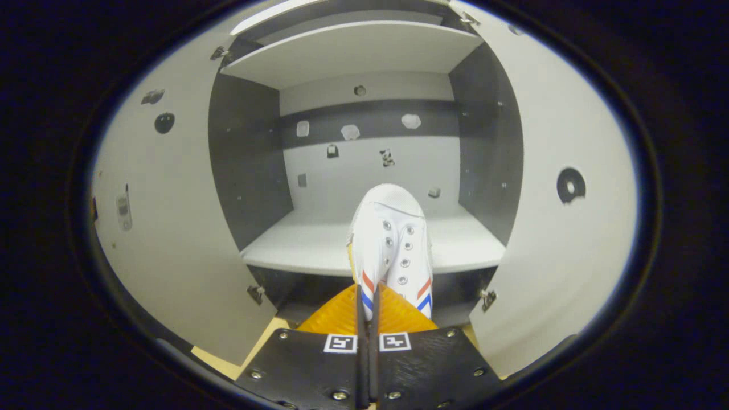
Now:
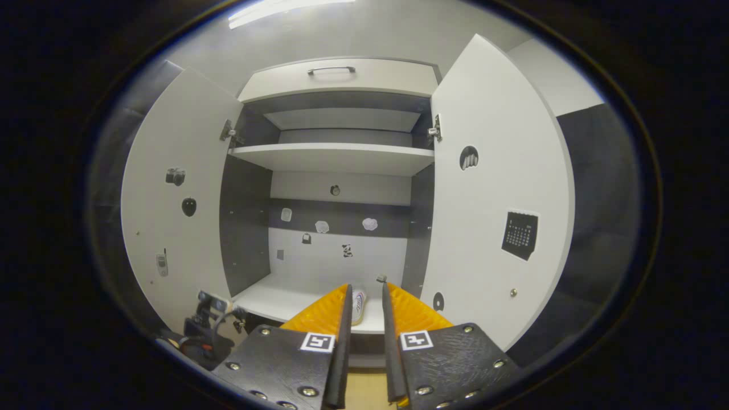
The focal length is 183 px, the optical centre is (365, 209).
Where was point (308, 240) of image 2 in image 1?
[335, 153]
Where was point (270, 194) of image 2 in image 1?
[279, 113]
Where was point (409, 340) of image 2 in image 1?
on the gripper
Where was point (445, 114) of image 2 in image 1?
out of view
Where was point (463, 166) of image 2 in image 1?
out of view
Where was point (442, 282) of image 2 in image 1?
[558, 152]
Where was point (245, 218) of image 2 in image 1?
[248, 138]
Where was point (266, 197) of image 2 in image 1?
[276, 117]
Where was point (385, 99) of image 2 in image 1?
out of view
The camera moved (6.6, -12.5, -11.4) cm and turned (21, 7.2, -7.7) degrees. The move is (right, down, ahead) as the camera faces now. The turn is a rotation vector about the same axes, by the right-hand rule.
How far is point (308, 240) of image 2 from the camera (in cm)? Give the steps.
Match in image 1: (335, 153)
Lens distortion: too large to triangulate
Depth ≈ 58.8 cm
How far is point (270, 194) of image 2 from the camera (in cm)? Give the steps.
Match in image 1: (279, 113)
Lens distortion: too large to triangulate
Depth ≈ 59.2 cm
